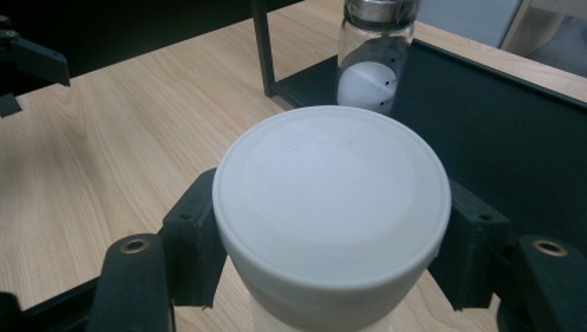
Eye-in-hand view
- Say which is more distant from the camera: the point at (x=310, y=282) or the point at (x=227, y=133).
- It's the point at (x=227, y=133).
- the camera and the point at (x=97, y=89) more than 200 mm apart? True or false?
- True.
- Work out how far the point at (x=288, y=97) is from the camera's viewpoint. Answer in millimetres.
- Approximately 334 mm.
